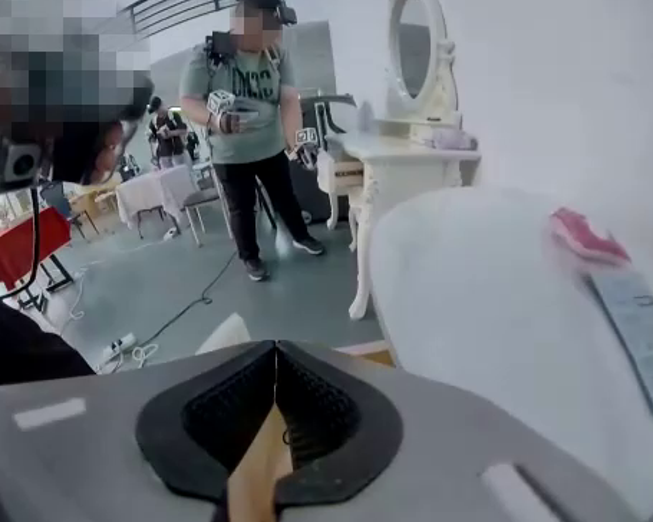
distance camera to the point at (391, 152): 67.3 cm
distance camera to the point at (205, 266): 151.6 cm
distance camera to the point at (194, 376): 6.9 cm
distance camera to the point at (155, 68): 199.3 cm
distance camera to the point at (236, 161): 103.8 cm
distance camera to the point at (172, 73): 240.6 cm
